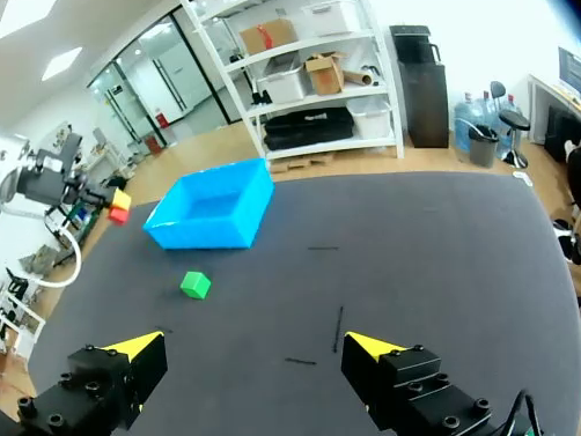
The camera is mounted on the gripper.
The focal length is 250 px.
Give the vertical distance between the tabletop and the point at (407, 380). 180 mm
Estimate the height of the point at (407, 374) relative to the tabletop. 182 mm
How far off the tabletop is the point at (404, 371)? 183 mm
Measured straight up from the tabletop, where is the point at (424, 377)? 178 mm
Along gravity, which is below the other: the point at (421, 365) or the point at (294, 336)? The point at (294, 336)
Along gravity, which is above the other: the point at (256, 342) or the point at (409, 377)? The point at (409, 377)
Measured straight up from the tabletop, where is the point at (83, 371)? 222 mm
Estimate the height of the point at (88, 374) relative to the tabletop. 221 mm
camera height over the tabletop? 266 mm
